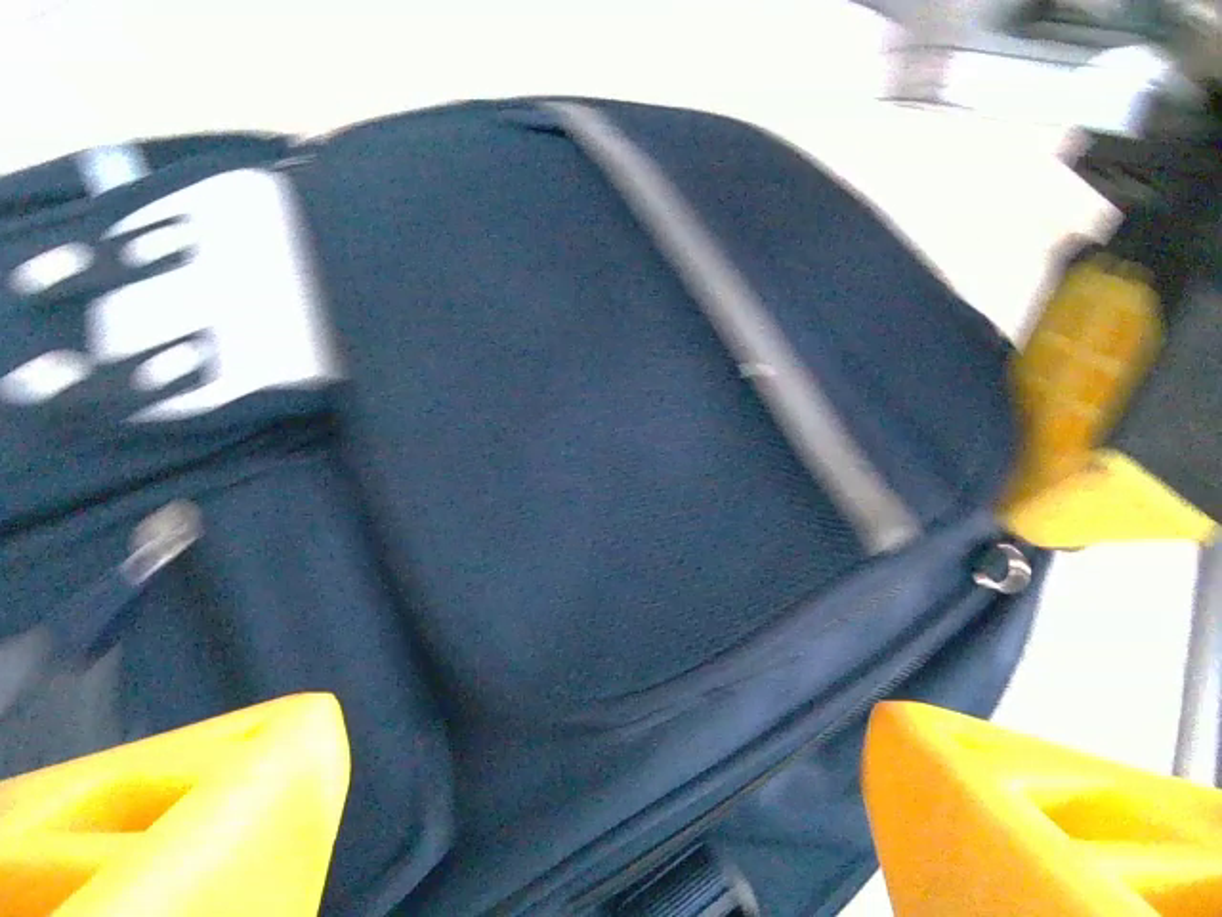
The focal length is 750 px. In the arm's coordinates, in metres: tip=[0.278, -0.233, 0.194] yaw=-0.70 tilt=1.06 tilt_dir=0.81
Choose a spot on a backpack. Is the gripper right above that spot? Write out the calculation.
Backpack: at (632, 419)
Spot straight below the gripper: (565, 839)
Offset right in the picture ≈ 0.014 m
Offset up in the picture ≈ 0.100 m
Picture right, in the arm's axes = (cos(yaw), sin(yaw)) = (cos(-0.70), sin(-0.70)) = (0.765, -0.644)
Picture up, in the arm's axes = (-sin(yaw), cos(yaw)) = (0.644, 0.765)
Move = offset right × picture right + offset up × picture up = 0.014 × (0.765, -0.644) + 0.100 × (0.644, 0.765) = (0.075, 0.067) m
Target = tip + move = (0.278, -0.233) + (0.075, 0.067) = (0.353, -0.166) m
Length of the move = √(0.075² + 0.067²) = 0.101 m
Lined up (within 0.02 m)? 0.101 ≥ 0.02, so no
